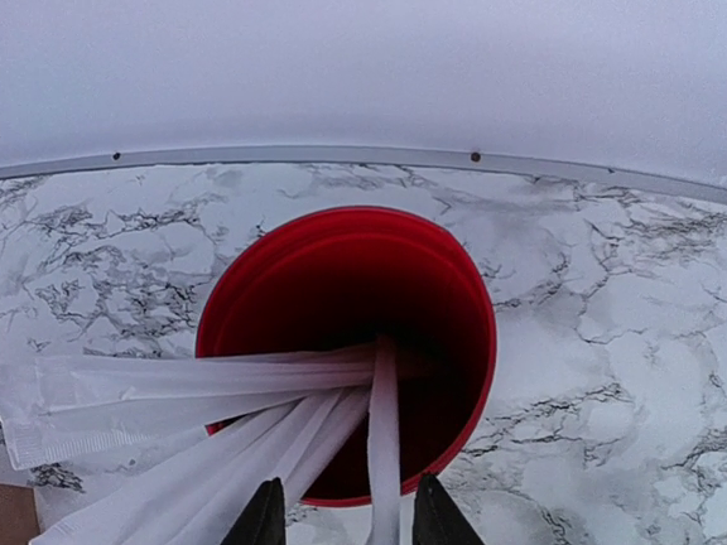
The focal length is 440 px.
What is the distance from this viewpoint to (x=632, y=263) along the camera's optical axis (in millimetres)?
297

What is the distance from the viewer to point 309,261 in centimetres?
17.8

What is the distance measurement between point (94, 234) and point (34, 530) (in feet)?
0.956

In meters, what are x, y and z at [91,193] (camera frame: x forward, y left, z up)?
(0.416, 0.303, 0.090)

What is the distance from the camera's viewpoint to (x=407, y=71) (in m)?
0.320

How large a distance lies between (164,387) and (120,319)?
263 millimetres

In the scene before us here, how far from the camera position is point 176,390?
0.388ft

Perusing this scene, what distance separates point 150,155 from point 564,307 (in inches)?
17.23

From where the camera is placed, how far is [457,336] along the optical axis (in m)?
0.195

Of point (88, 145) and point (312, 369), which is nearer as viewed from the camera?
point (312, 369)

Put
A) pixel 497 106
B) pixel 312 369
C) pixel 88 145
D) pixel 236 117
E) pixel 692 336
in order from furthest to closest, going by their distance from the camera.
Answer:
pixel 88 145, pixel 236 117, pixel 497 106, pixel 692 336, pixel 312 369

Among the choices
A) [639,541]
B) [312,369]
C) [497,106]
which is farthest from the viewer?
[497,106]

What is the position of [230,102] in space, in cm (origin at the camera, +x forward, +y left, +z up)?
(37.8, 12.5, 16.1)

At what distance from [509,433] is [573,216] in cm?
18.0

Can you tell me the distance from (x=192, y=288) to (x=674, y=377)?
1.238ft

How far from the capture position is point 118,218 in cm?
38.9

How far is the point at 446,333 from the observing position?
8.18 inches

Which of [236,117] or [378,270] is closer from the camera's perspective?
[378,270]

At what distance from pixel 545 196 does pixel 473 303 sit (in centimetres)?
22.5

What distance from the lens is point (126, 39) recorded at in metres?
0.314

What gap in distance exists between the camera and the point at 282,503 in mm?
87

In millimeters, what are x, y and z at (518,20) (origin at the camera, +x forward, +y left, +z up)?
(259, -110, 177)
